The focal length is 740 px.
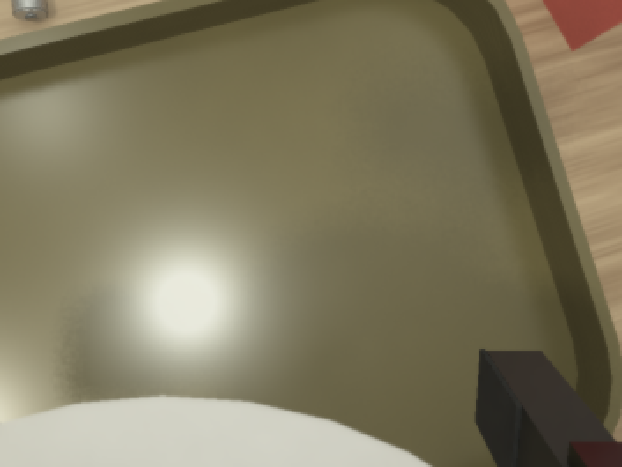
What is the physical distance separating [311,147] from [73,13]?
3.41 inches

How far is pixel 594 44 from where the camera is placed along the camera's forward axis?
26.7 cm

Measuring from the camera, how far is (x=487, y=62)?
254 millimetres

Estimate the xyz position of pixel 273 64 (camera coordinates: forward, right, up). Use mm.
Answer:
(242, -12, 55)

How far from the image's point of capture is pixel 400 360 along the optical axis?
241 millimetres

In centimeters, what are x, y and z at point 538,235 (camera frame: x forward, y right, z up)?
(25.3, 7.7, -0.1)

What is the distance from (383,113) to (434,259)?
5.1 centimetres

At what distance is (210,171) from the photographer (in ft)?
0.772

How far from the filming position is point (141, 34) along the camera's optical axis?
0.227 metres

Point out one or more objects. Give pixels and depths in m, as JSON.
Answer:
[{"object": "tray", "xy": [228, 210], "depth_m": 0.235}]

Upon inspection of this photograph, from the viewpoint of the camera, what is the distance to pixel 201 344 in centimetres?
23.0

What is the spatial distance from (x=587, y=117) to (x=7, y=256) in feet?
0.653

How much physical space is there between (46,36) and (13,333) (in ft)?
0.289

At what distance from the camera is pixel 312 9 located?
24.7 centimetres

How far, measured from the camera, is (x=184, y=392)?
0.227 metres
